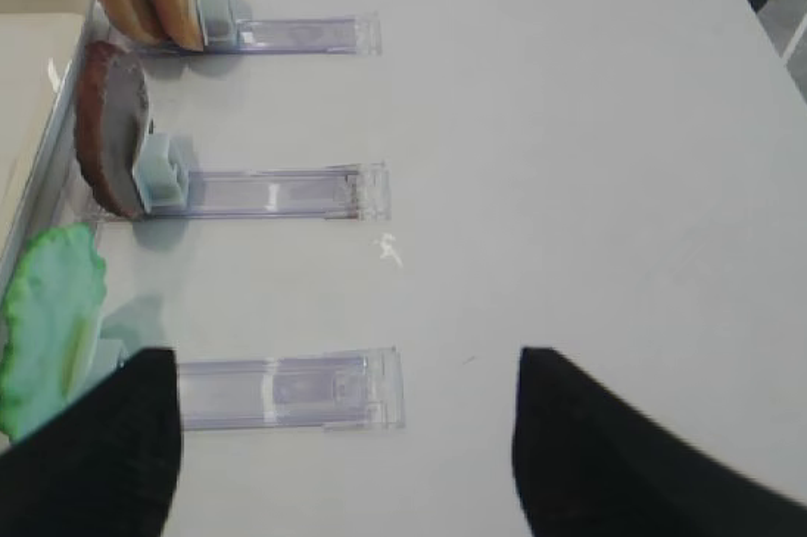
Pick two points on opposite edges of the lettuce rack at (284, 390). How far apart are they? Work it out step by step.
Actual size ≈ 3.4 cm
Edge pixels: (288, 358), (293, 425)
Size in pixels = √((293 - 288)² + (425 - 358)²) = 67 px
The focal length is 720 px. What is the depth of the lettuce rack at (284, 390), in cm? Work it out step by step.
Distance from the camera = focal length · actual size / size in pixels = 720 · 3.4 / 67 = 36.5 cm
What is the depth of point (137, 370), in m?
0.107
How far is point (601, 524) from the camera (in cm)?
8.7
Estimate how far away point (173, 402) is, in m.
0.116
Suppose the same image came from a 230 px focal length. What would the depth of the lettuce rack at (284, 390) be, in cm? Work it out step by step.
Distance from the camera = focal length · actual size / size in pixels = 230 · 3.4 / 67 = 11.7 cm
